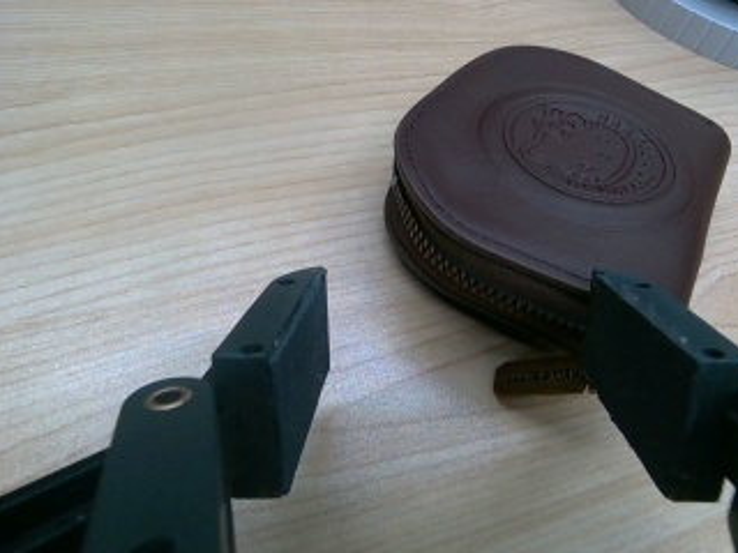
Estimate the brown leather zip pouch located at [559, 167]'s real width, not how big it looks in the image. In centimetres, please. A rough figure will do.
~8 centimetres
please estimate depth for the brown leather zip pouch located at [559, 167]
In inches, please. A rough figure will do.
~5 inches
